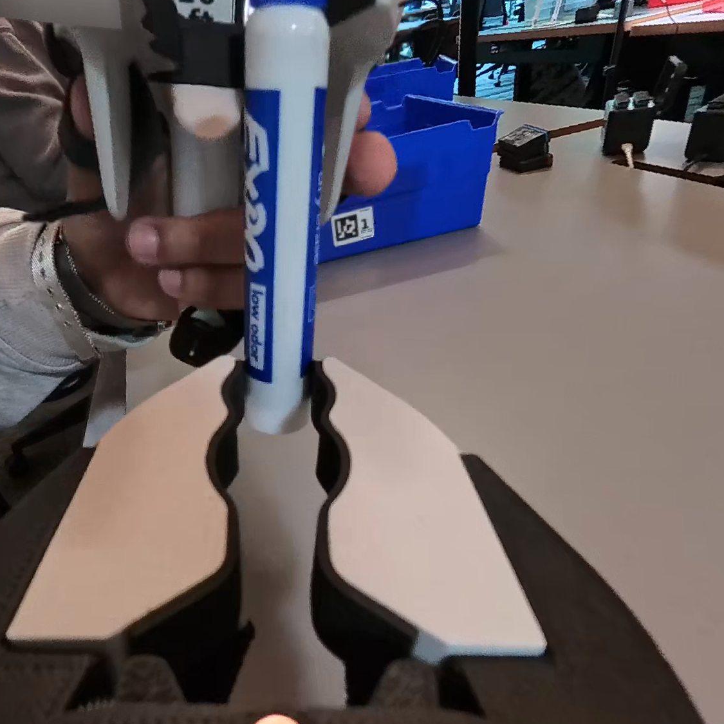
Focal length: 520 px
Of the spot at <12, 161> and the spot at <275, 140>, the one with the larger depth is the spot at <12, 161>.
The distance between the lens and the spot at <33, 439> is 133.1 cm.
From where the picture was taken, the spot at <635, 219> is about 52.9 cm away.
